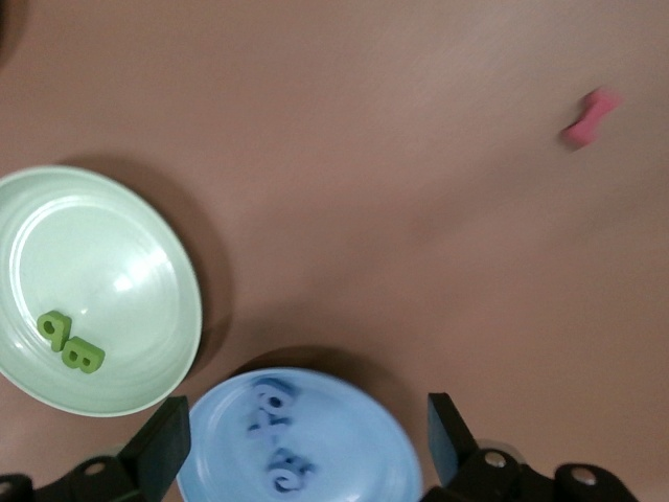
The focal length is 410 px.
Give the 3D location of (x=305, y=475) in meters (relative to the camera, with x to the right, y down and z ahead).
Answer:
(-0.026, 0.185, 0.334)

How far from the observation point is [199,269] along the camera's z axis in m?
0.313

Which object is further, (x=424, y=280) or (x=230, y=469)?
(x=230, y=469)

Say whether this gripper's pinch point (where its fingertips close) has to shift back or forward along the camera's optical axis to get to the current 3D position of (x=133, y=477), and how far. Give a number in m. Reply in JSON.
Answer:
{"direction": "back", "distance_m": 0.056}

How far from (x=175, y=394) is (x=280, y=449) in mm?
101

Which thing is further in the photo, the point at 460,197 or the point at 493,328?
the point at 493,328

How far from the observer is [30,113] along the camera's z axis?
0.299 metres

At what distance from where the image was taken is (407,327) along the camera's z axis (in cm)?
30.5

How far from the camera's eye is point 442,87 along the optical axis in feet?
0.859

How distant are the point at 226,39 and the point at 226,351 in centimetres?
23.2

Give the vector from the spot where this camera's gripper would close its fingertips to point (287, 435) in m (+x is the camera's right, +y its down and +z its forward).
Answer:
(-0.030, 0.091, 0.169)

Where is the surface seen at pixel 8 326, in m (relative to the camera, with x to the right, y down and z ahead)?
(-0.269, 0.061, 0.329)

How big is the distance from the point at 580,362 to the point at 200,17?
363 mm

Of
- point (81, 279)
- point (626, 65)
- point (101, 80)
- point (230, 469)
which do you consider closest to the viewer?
point (626, 65)

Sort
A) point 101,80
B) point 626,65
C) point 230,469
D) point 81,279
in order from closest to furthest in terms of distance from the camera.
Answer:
point 626,65 → point 101,80 → point 81,279 → point 230,469

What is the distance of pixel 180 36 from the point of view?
0.895 ft

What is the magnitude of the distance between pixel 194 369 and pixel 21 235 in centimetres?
17.0

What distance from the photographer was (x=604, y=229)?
10.68 inches

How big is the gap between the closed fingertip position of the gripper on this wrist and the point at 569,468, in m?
0.094

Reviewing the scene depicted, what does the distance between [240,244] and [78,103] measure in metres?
0.156

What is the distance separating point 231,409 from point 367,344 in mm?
126

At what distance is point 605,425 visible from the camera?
0.306 m

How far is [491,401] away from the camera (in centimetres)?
31.2

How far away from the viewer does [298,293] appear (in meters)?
0.309

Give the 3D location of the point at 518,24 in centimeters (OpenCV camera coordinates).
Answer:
(11.3, -14.1, 24.8)

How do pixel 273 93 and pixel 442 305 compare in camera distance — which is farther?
pixel 442 305

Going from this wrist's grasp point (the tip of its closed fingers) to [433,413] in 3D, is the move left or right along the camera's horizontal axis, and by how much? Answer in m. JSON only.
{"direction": "right", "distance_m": 0.044}
